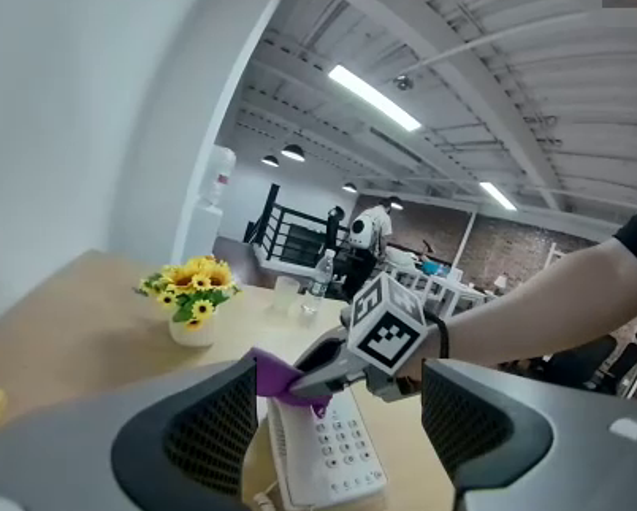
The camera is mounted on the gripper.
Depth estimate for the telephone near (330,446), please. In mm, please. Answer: About 299 millimetres.
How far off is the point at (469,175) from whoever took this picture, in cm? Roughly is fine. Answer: About 431 centimetres.
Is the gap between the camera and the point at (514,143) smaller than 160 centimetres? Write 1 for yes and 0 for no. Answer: 0
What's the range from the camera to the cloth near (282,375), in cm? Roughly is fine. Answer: About 29 centimetres.
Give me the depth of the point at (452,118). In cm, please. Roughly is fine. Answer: About 282 centimetres.
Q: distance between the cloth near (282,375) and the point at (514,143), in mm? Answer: About 3423 millimetres.
